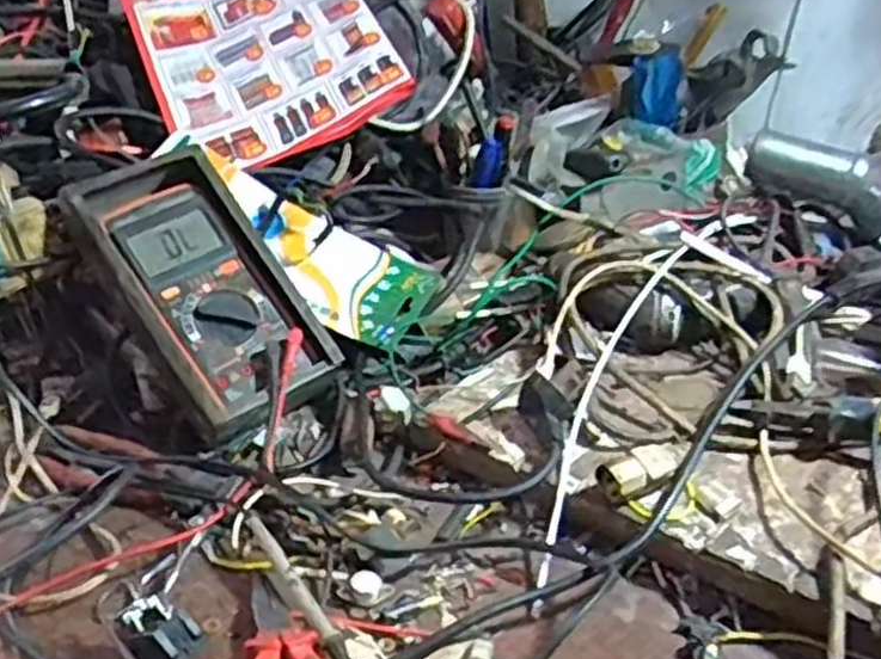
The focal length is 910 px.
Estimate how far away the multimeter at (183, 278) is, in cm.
64.0
